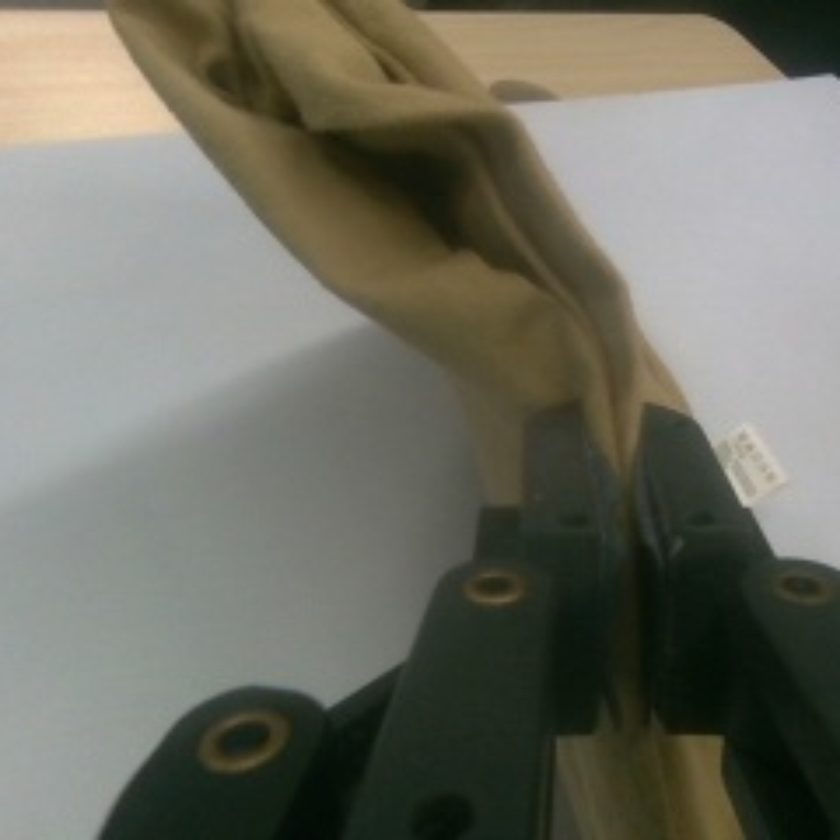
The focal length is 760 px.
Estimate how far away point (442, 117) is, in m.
0.10
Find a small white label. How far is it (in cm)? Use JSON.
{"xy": [750, 463], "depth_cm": 26.5}
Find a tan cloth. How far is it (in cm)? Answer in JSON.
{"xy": [365, 145], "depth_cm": 10.7}
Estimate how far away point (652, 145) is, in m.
0.36
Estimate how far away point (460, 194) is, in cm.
11.2
